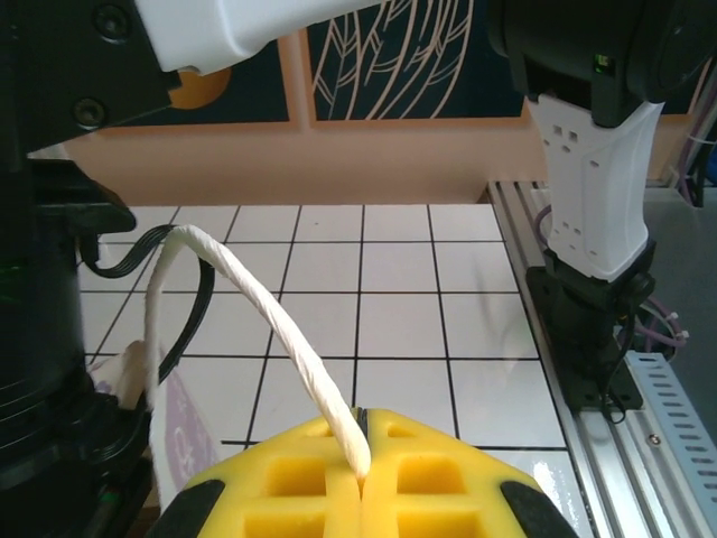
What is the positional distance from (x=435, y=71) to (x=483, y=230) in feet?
0.78

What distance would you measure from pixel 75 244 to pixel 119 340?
44.8cm

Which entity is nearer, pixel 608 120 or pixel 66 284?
pixel 66 284

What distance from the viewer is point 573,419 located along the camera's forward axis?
426 mm

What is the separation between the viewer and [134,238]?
2.169 feet

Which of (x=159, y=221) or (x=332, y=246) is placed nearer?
(x=332, y=246)

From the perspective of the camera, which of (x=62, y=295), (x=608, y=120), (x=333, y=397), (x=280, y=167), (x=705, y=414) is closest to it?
(x=333, y=397)

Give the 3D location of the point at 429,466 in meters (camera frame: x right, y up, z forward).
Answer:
(0.012, -0.032, 0.072)

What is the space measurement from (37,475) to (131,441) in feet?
0.14

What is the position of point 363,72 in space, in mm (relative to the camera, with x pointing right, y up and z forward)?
(10, 285, 631)

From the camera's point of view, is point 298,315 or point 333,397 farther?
point 298,315

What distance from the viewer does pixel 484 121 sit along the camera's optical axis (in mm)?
669

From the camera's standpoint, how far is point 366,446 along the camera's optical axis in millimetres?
71

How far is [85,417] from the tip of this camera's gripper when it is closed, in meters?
0.10

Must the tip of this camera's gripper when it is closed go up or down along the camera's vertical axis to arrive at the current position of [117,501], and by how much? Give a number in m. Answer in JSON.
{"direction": "down", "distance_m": 0.051}

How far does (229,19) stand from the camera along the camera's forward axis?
3.78 inches

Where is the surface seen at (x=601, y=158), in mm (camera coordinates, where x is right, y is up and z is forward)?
(146, 67, 262)

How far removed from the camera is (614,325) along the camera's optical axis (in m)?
0.45

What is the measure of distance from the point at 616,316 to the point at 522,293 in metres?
0.14

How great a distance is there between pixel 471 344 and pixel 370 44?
42.4 centimetres

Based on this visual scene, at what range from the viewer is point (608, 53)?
0.20m

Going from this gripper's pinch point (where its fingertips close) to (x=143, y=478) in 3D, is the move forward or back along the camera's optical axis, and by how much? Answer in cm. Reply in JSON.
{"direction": "forward", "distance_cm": 8.8}

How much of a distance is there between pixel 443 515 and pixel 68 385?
124 mm

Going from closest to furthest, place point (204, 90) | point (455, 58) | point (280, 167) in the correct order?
point (455, 58), point (204, 90), point (280, 167)

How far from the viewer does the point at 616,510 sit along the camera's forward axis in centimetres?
36.5

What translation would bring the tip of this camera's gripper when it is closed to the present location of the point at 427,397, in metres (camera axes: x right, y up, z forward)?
(0.071, -0.094, 0.358)

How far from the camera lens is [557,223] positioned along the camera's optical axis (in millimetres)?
355
